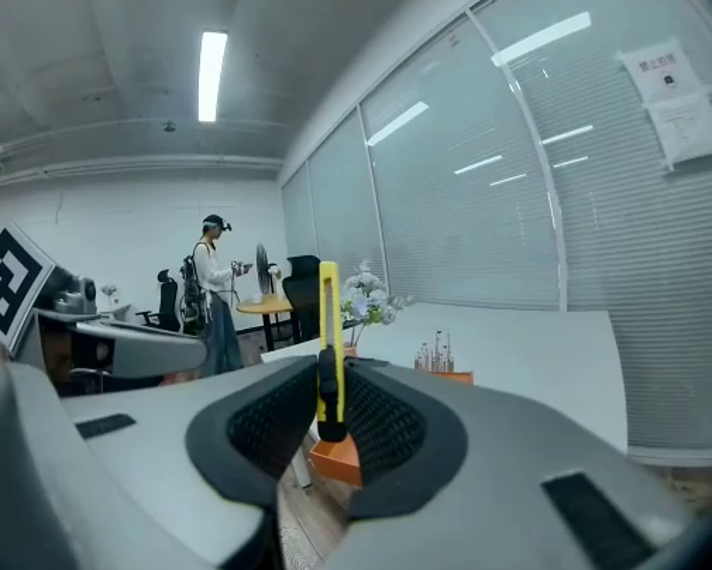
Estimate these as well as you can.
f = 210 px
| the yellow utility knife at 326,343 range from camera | 0.1 m |
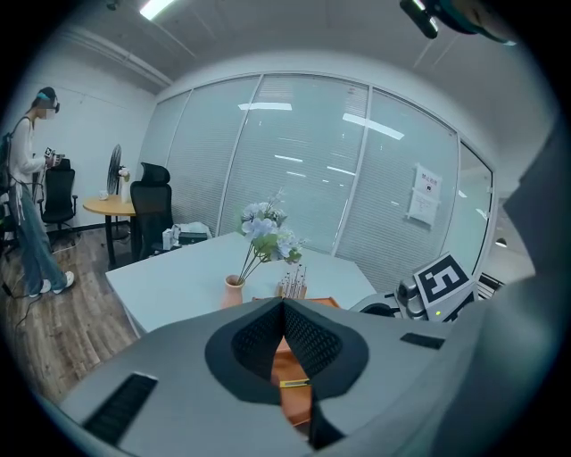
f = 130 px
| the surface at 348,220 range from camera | 1.0 m |
